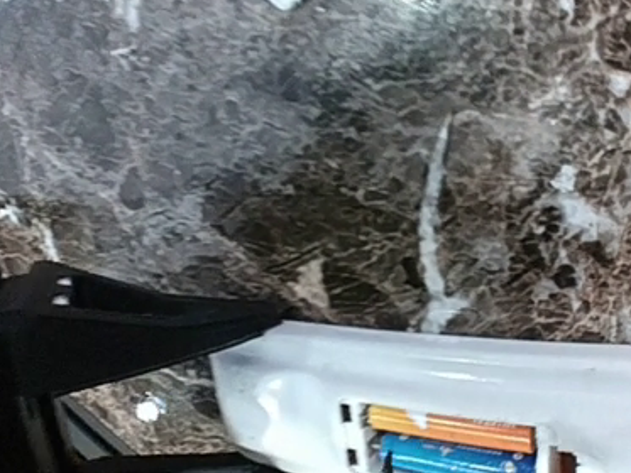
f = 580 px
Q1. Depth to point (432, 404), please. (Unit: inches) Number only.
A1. 5.1

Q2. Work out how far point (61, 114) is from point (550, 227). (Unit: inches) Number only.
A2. 7.9

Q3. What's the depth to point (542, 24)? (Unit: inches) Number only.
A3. 4.5

